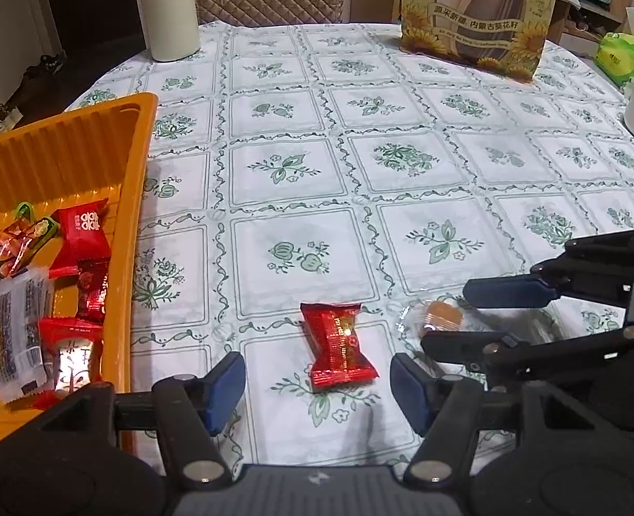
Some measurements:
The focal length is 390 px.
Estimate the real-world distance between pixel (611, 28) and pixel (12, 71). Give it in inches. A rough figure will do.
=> It comes to 124 in.
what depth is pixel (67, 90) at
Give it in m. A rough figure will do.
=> About 1.90 m from the camera.
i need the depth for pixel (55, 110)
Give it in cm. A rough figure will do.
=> Close to 176 cm.
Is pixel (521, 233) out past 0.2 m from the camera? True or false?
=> true
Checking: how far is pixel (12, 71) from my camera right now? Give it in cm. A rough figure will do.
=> Somewhere near 171 cm.
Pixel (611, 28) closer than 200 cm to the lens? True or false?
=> true
